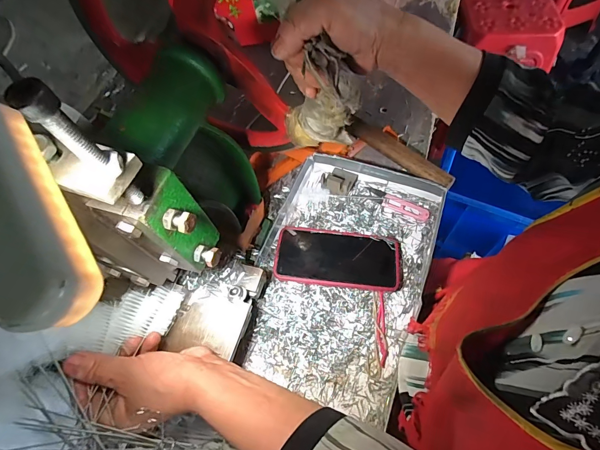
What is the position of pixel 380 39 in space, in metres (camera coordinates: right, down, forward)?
(0.066, -0.148, 0.267)

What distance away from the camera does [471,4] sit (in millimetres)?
998

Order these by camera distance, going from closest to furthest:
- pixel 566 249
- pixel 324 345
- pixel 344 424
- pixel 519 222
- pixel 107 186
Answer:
pixel 107 186
pixel 566 249
pixel 344 424
pixel 324 345
pixel 519 222

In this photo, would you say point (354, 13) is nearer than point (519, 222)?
Yes

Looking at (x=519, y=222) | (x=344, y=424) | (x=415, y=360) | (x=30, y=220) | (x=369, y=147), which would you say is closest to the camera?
(x=30, y=220)

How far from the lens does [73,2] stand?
13.44 inches

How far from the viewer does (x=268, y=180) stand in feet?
1.763

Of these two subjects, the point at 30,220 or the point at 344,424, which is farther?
the point at 344,424

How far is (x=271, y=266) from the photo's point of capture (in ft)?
1.476

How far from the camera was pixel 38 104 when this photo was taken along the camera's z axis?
0.144 meters

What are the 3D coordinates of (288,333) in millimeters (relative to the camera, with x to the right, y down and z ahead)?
(-12, 133, 423)

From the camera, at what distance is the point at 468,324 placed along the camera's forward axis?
284 millimetres

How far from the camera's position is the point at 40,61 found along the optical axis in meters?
0.749

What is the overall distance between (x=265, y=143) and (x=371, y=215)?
0.182 meters

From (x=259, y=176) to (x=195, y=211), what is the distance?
0.270 m

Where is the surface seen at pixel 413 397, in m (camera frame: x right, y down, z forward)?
(0.112, 0.168, 0.324)

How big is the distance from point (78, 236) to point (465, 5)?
1.243m

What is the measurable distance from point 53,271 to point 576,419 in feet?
0.715

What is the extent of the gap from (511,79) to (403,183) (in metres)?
0.218

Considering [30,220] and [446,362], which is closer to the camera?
[30,220]

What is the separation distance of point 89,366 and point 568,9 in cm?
210.4

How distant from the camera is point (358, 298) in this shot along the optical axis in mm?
437

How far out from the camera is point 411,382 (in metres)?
0.336
